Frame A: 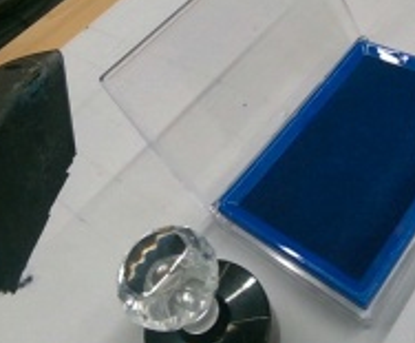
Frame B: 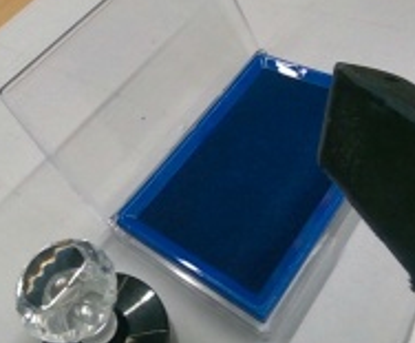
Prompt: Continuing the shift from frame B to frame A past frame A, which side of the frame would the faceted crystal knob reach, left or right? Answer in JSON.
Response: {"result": "right"}

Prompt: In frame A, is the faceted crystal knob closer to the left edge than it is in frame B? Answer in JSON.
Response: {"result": "no"}

